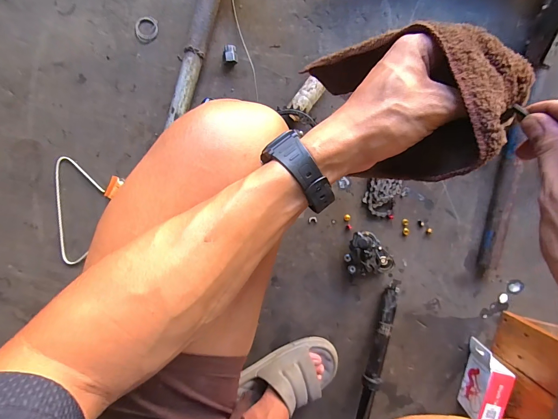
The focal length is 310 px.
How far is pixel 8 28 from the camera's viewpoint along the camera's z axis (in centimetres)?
55.9

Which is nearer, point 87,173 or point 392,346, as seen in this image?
point 87,173

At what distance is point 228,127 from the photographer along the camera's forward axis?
0.888 feet

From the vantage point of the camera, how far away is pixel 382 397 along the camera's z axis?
2.329ft

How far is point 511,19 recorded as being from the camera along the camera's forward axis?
2.087 feet

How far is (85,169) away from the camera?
1.965ft

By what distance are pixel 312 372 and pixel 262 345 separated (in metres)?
0.115

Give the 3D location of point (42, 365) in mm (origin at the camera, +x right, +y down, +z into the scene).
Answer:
(-133, 87, 173)

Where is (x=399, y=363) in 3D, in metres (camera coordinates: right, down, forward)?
(0.275, 0.353, 0.704)

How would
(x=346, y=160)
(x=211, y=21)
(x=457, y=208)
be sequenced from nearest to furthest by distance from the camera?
1. (x=346, y=160)
2. (x=211, y=21)
3. (x=457, y=208)

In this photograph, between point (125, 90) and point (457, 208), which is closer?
point (125, 90)

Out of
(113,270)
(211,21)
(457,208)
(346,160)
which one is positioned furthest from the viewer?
(457,208)

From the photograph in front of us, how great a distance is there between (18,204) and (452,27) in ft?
2.391

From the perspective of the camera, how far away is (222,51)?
0.591 m

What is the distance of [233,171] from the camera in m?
0.266

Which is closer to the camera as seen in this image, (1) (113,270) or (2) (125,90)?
(1) (113,270)

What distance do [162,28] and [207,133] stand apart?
444 millimetres

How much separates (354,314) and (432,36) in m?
0.583

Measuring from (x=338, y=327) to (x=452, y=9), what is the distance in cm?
70.9

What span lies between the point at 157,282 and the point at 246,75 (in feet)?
1.667

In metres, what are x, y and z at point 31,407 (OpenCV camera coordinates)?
(-0.117, 0.094, 0.146)

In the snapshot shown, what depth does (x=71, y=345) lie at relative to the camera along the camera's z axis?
0.589 feet

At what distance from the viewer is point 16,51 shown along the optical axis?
0.565 meters
